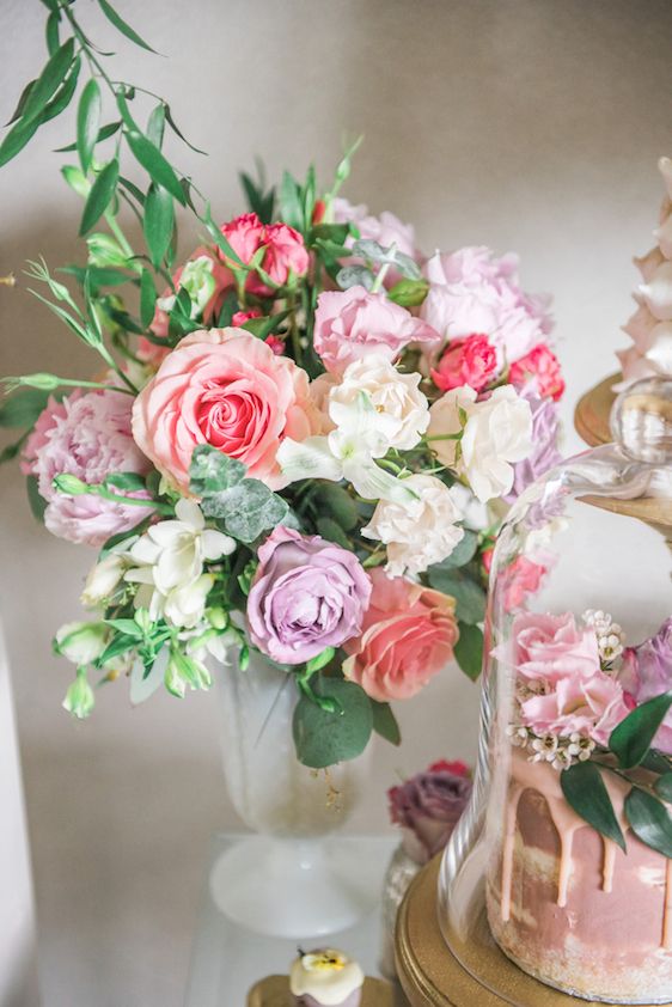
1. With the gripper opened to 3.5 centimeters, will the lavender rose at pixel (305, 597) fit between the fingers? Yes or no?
No.
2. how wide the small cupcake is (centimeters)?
3.9
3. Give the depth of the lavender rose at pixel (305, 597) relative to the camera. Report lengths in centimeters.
77.8
